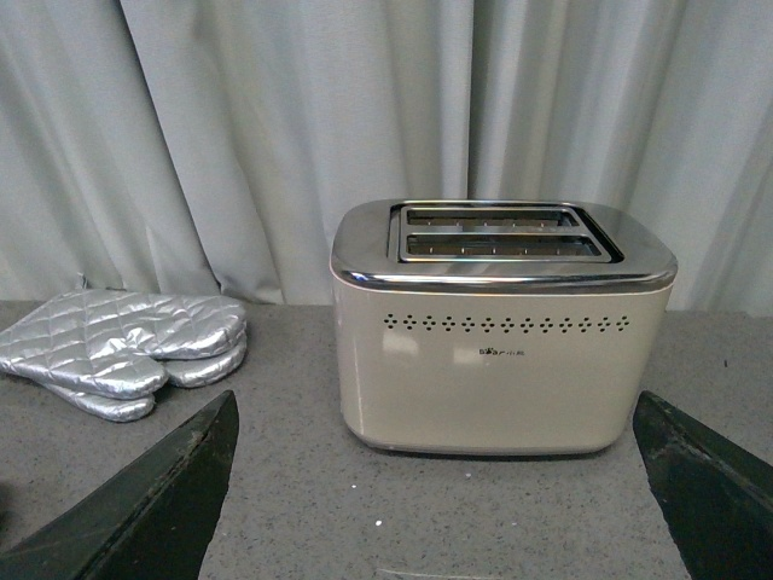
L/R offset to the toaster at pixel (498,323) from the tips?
Right by 6.7 centimetres
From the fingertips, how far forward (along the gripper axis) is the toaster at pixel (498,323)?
20.1 centimetres
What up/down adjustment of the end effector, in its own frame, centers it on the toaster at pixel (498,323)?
Down by 11.2 centimetres
